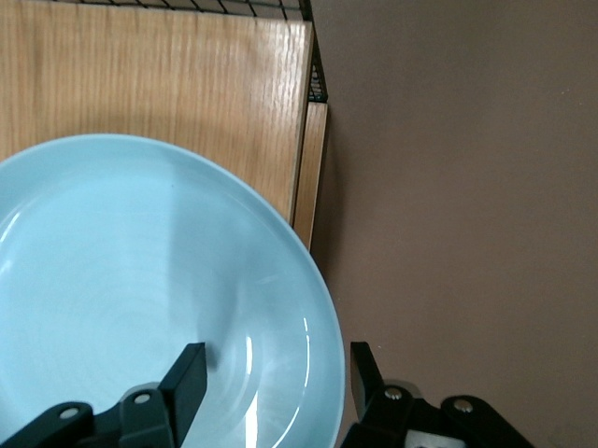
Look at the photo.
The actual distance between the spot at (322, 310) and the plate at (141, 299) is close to seven centimetres.
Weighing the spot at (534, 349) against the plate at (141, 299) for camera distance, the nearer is the plate at (141, 299).
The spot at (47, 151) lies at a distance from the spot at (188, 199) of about five centimetres.
